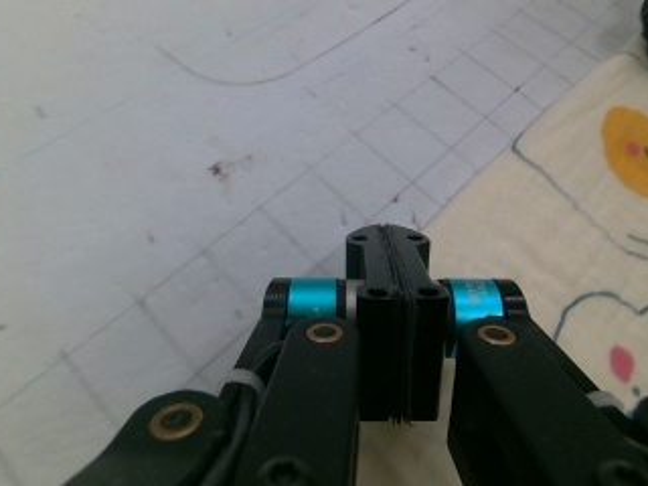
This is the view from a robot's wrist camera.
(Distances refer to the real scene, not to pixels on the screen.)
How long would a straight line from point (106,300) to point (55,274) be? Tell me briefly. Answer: Straight line: 15 mm.
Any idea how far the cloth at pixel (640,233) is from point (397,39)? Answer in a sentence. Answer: I'd say 109 mm.
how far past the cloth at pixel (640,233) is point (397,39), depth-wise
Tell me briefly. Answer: Roughly 32 mm farther from the camera.
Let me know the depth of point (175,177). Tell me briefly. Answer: Looks like 129 mm.
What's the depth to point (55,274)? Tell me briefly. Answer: Close to 113 mm.
